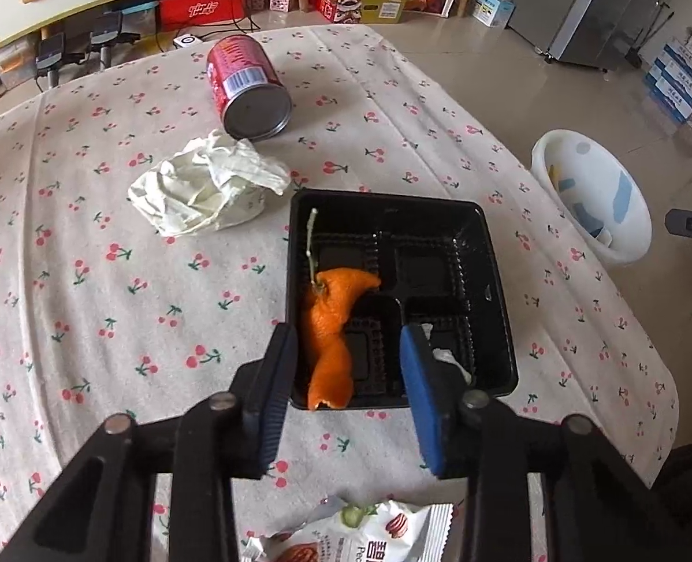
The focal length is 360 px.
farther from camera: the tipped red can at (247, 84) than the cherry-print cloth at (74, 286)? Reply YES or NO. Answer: YES
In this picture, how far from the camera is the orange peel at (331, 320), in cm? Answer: About 15.9 centimeters
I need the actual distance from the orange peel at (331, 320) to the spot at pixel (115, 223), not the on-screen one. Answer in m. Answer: About 0.153 meters
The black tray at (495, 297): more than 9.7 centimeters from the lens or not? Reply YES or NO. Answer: YES
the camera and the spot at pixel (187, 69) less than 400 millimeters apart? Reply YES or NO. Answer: YES
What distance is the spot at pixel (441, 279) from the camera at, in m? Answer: About 0.213 meters
